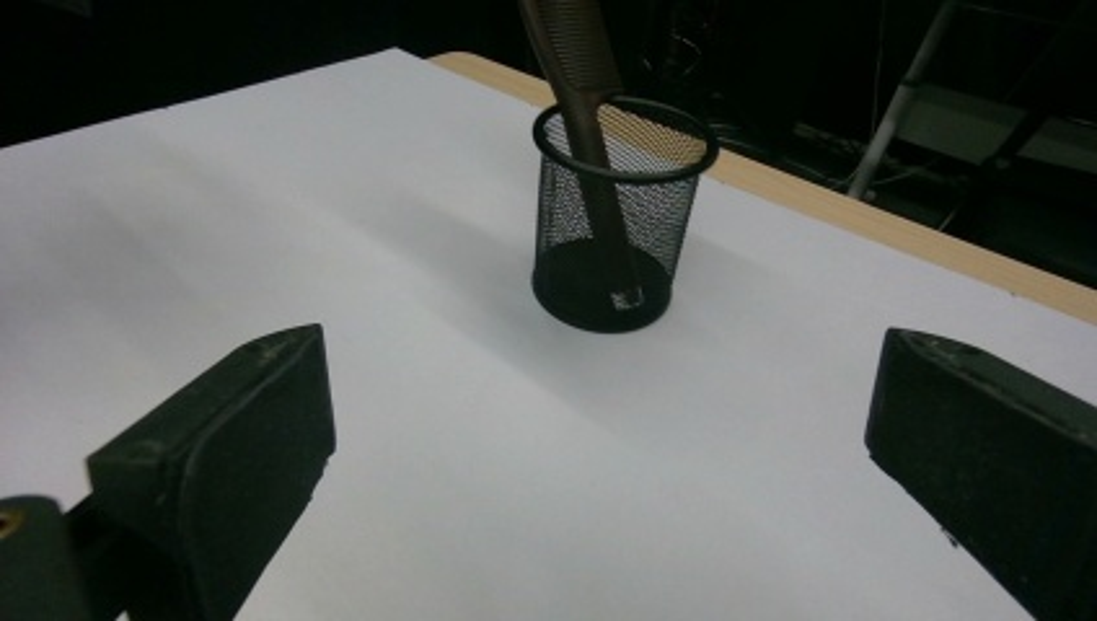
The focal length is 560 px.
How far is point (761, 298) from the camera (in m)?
0.34
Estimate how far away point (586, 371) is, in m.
0.29
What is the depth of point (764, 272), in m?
0.36
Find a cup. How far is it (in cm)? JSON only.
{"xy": [622, 216], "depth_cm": 25.9}
